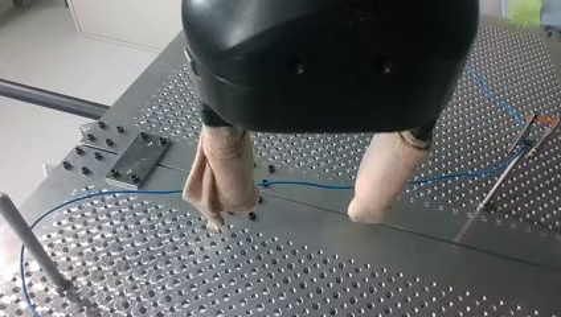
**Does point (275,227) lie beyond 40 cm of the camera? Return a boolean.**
true

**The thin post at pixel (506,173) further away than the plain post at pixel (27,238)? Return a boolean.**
true

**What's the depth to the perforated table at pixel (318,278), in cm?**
about 47.4 cm

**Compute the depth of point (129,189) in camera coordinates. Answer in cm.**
about 54.1 cm

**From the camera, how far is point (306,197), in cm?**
about 55.6 cm

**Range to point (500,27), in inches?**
about 38.2 in

